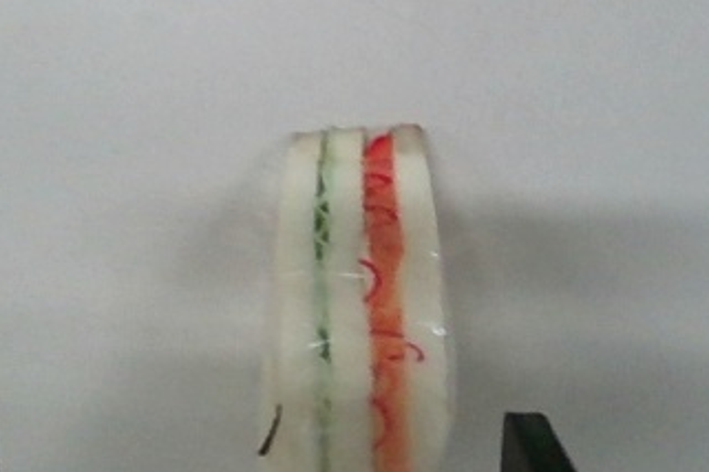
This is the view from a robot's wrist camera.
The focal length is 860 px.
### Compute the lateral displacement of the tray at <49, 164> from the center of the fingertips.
left by 8.4 cm

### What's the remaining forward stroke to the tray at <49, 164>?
about 15.2 cm

